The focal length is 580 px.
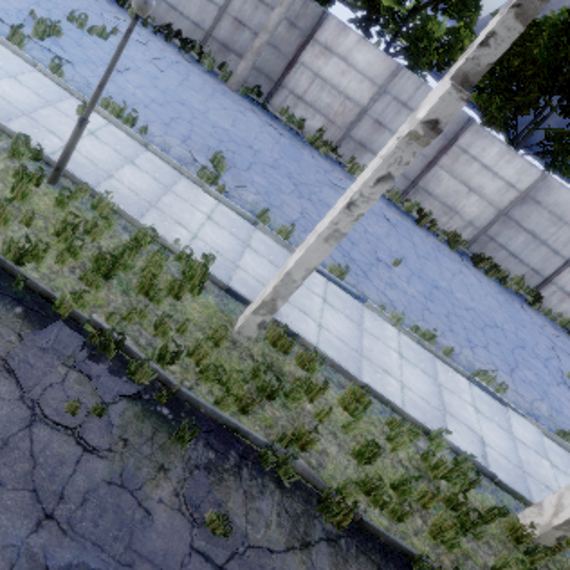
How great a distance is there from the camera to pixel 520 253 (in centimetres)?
2239

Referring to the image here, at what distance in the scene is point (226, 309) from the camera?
9895mm

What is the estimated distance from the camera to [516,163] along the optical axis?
20703 mm

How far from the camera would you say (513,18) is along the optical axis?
23.4 feet

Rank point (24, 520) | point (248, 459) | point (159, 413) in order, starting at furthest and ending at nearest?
1. point (248, 459)
2. point (159, 413)
3. point (24, 520)

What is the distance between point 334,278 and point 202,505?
293 inches

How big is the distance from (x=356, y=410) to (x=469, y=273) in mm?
12257

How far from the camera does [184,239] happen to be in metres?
10.7

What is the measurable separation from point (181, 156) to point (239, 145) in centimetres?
327

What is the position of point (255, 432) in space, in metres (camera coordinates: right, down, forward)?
(-0.47, 2.03, 8.17)

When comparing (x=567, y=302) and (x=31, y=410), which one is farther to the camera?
(x=567, y=302)

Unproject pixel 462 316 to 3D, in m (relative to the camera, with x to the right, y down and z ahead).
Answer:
(4.78, 0.83, 17.05)

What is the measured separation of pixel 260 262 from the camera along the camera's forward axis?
1191 cm

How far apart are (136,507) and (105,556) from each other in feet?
2.16

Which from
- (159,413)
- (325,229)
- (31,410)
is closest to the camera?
(31,410)

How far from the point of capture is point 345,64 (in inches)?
788

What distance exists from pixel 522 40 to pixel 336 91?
683cm

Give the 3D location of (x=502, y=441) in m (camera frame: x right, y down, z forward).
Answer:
(4.34, 3.17, 12.86)

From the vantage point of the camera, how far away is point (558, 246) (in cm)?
2210

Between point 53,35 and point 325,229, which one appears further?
point 53,35

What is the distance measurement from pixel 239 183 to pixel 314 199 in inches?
129

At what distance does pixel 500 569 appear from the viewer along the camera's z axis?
9327mm

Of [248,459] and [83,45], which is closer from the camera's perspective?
[248,459]
